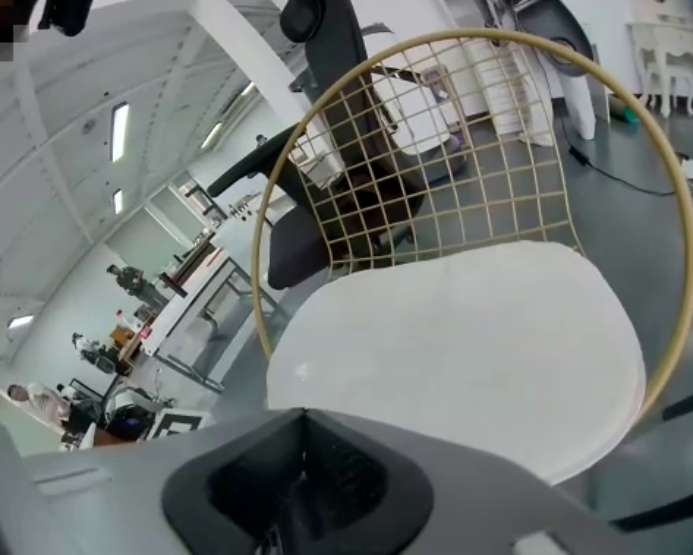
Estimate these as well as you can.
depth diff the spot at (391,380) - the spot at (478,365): 3.1 cm
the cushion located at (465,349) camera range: 20.4 cm
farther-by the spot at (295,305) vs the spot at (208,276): 29.5 cm
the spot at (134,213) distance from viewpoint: 385.4 cm
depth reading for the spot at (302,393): 24.2 cm
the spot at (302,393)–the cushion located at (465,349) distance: 18.8 cm
